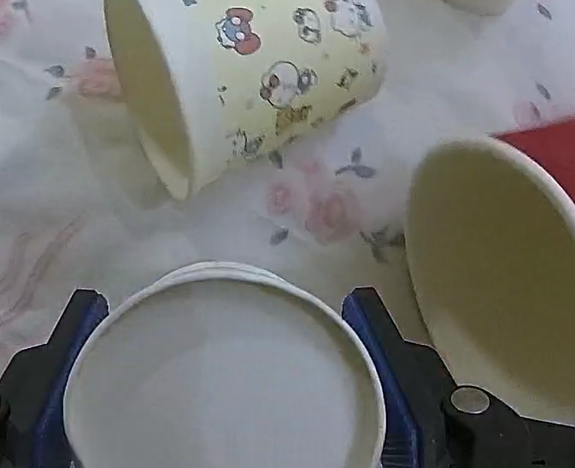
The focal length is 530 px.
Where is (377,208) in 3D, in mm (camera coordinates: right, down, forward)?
(31, -8, 178)

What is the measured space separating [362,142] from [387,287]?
0.051m

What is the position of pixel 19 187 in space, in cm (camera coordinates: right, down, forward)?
(-9.5, -1.5, 16.9)

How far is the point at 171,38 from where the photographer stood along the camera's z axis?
0.372 feet

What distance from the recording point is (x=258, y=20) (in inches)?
4.92

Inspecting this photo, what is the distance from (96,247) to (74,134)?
4.3 cm

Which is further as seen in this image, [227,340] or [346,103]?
[346,103]

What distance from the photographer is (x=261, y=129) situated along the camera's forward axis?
5.37 inches

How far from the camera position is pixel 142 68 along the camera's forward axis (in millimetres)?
139

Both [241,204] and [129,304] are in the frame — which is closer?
[129,304]

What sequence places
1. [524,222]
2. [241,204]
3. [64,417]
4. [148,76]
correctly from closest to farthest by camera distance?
[64,417] < [524,222] < [148,76] < [241,204]

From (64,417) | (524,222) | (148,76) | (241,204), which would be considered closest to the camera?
(64,417)

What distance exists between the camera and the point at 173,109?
0.122m

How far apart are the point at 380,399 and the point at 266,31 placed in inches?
3.58

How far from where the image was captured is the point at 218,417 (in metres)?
0.082

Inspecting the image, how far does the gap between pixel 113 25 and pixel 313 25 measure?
2.46 inches

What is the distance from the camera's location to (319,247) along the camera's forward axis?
175 millimetres

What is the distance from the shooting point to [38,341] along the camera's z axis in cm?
15.9

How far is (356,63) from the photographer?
0.476ft

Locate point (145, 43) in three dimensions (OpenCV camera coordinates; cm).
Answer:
(-3.5, -4.8, 12.3)

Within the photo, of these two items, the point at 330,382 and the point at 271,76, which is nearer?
the point at 330,382

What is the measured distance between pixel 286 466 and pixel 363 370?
20 millimetres

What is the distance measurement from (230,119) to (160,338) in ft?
0.207
